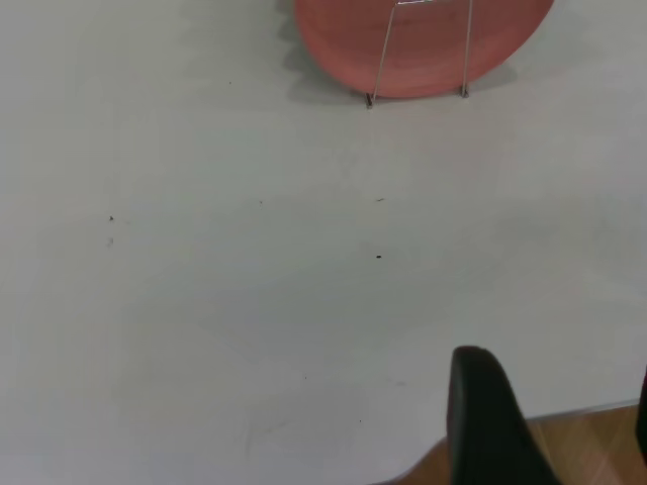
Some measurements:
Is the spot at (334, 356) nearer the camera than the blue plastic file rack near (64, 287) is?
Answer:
no blue plastic file rack visible
